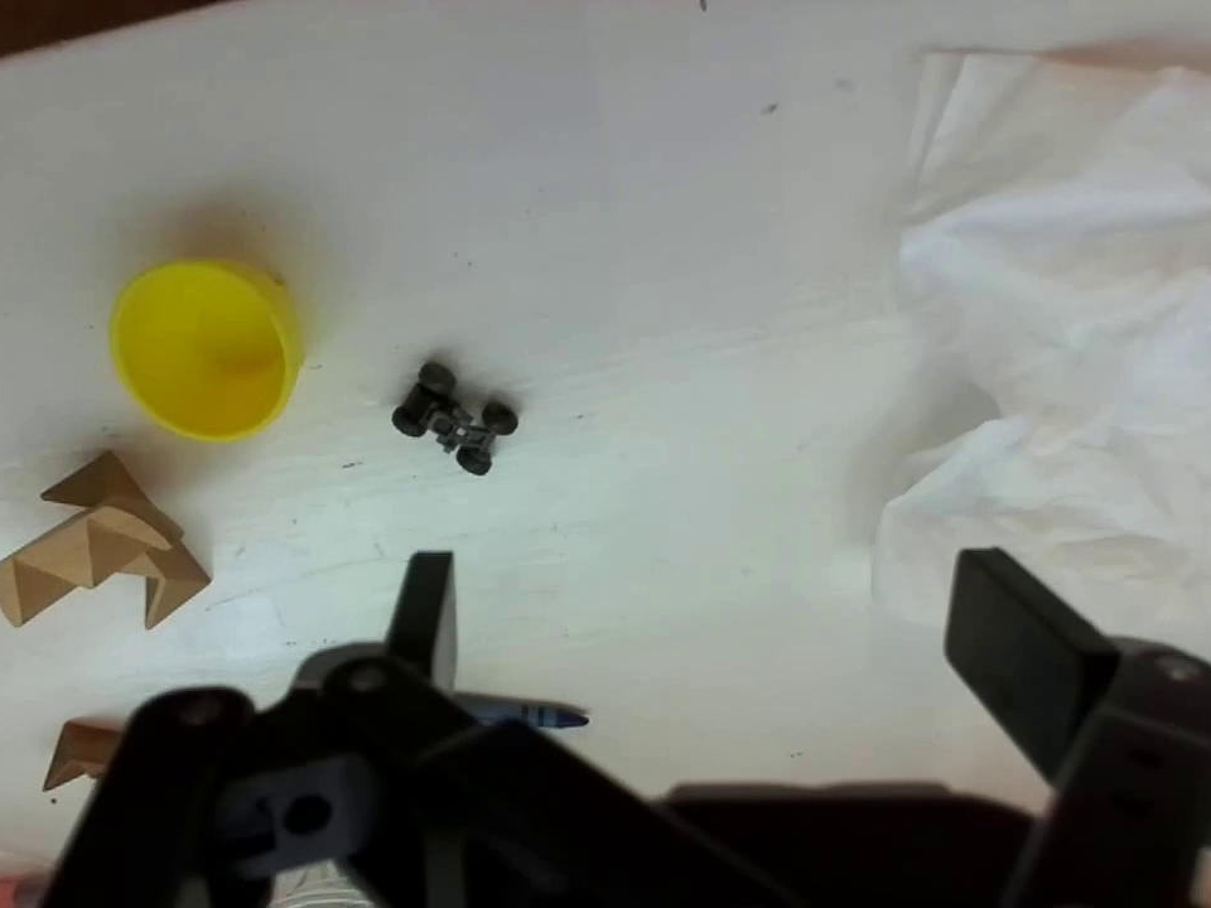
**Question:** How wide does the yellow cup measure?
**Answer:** Around 6.3 cm

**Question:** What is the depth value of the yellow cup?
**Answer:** Around 31.5 cm

